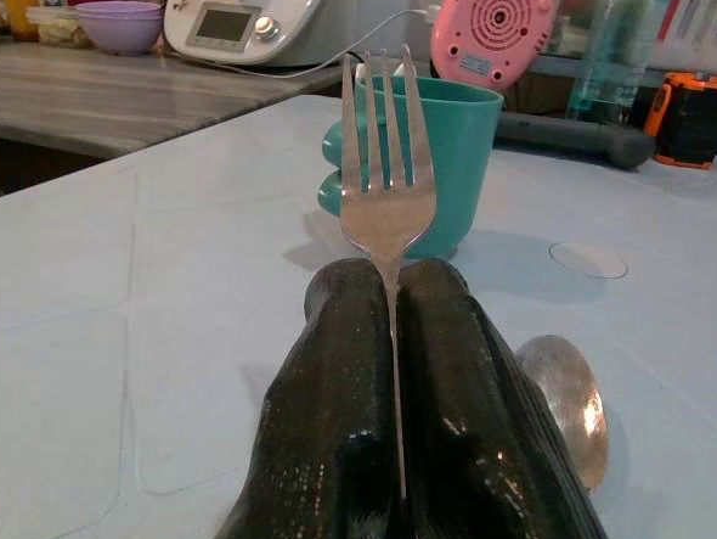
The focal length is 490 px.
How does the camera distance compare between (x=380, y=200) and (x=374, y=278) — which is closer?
(x=374, y=278)

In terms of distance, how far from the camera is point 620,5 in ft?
1.738

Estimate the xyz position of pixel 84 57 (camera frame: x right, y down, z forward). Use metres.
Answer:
(-0.470, -0.363, 0.830)

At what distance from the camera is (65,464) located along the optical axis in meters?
0.151

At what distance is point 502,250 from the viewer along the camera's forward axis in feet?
1.008

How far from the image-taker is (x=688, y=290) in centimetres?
28.1

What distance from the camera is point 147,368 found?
0.626ft

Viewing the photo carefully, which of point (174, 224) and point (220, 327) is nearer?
point (220, 327)

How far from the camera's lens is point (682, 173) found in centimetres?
48.4

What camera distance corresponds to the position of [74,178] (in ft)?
1.172

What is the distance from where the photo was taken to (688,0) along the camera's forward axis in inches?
20.02

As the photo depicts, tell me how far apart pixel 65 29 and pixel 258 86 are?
477 millimetres

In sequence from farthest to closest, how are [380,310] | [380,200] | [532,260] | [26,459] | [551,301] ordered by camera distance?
[532,260]
[551,301]
[26,459]
[380,200]
[380,310]

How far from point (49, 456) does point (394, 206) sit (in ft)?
0.437

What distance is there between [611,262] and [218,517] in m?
0.267

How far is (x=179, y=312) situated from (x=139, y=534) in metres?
0.106

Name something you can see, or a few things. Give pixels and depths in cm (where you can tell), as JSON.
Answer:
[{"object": "spoon", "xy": [564, 400], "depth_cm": 16.5}, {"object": "teal mug", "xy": [441, 163]}]

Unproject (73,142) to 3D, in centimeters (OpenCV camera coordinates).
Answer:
(-26.5, -11.8, 45.1)
